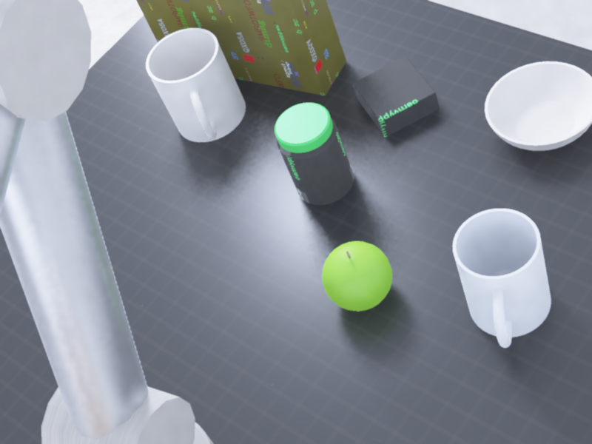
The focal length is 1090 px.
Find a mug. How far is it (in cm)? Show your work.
Location: (199, 95)
Endpoints: (171, 34), (222, 136)
Size in pixels = sqrt((222 - 171)**2 + (136 - 34)**2) = 114 px
True size ~ 13.8 cm
Depth = focal length * true size / size in pixels = 1090 * 13.8 / 114 = 131.9 cm
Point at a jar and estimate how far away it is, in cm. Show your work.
Location: (314, 154)
Endpoints: (295, 105), (331, 202)
Size in pixels = sqrt((331 - 295)**2 + (202 - 105)**2) = 103 px
True size ~ 11.7 cm
Depth = focal length * true size / size in pixels = 1090 * 11.7 / 103 = 123.8 cm
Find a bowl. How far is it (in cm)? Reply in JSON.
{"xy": [541, 105], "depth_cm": 122.3}
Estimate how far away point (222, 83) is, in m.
1.30
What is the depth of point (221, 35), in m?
1.33
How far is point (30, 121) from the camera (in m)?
0.76
